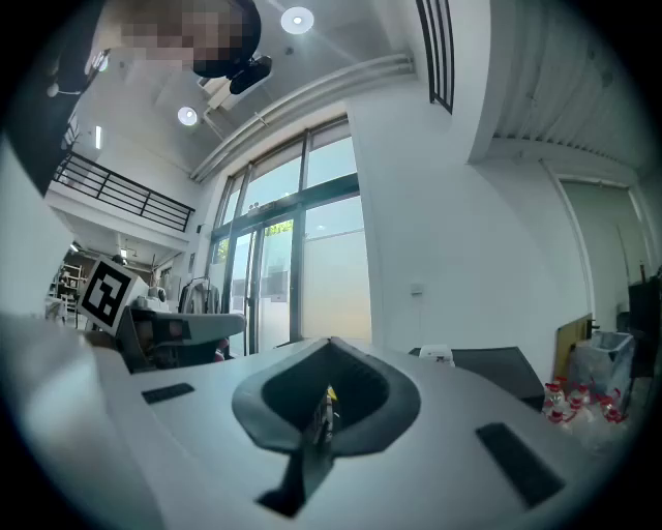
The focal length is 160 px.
[INFO] camera range to the surface at (432, 150): 127 centimetres
[INFO] the surface at (314, 122) vs the surface at (329, 328) nearer camera: the surface at (329, 328)
[INFO] deeper object, the surface at (209, 208) vs the surface at (248, 264): the surface at (209, 208)
[INFO] depth at the surface at (213, 287): 235 centimetres
[INFO] point-to-point distance the surface at (217, 290)–the surface at (314, 122): 378 centimetres
[INFO] distance from the surface at (213, 287) to the surface at (432, 150): 370 centimetres
